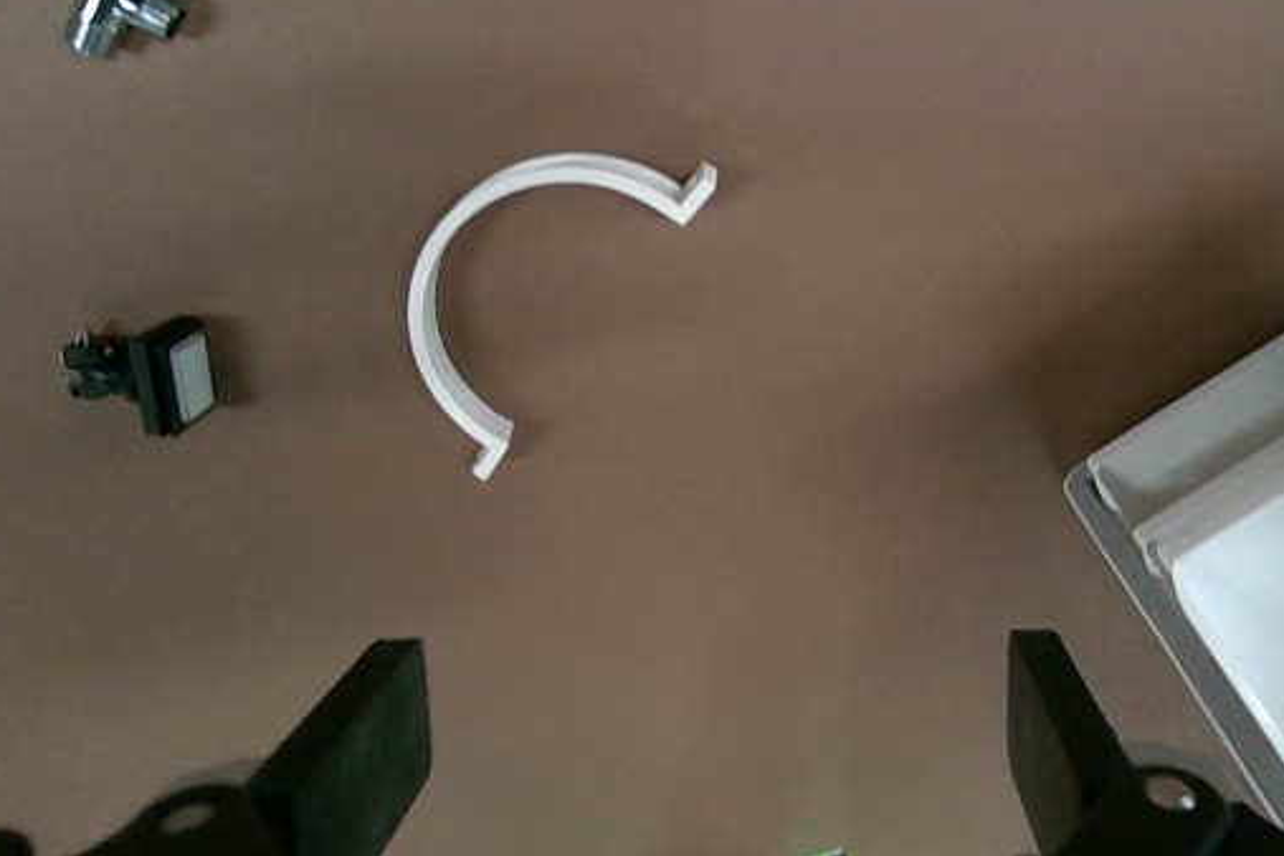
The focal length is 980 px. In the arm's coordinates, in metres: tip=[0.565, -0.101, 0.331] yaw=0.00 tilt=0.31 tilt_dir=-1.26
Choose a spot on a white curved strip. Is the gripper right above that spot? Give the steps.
White curved strip: at (679, 201)
Spot straight below the gripper: (694, 154)
Offset right in the image: about -0.008 m
Offset up in the image: about -0.018 m
Image right, in the arm's axes = (cos(yaw), sin(yaw)) = (cos(0.00), sin(0.00)) = (1.000, 0.000)
Image up, in the arm's axes = (-sin(yaw), cos(yaw)) = (0.000, 1.000)
Move = offset right * image right + offset up * image up = -0.008 * (1.000, 0.000) + (-0.018) * (0.000, 1.000) = (-0.008, -0.018) m
Target = tip + move = (0.565, -0.101) + (-0.008, -0.018) = (0.557, -0.119) m
Distance to move = sqrt((-0.008)^2 + (-0.018)^2) = 0.01970 m
Lined up (within 0.02 m)? 0.01970 < 0.02, so yes
